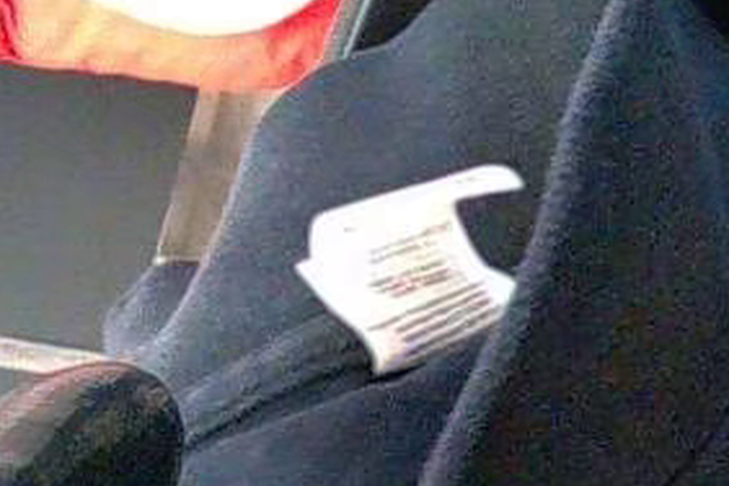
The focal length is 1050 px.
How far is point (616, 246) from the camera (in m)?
0.113
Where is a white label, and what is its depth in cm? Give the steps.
Location: (391, 264)
Edge pixels: (398, 189), (445, 348)
Size in pixels = sqrt((445 - 398)^2 + (348 - 189)^2) = 166 px
True size: about 2.6 cm
Depth = focal length * true size / size in pixels = 1050 * 2.6 / 166 = 16.4 cm
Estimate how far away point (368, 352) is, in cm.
15.8
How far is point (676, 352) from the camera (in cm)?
12.6
